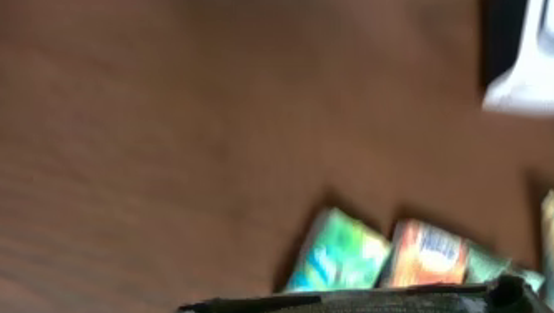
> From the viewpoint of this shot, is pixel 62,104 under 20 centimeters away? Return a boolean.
False
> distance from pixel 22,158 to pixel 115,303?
Approximately 9.8 centimeters.
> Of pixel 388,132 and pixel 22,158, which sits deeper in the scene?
Pixel 388,132.
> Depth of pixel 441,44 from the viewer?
Approximately 41.3 centimeters.
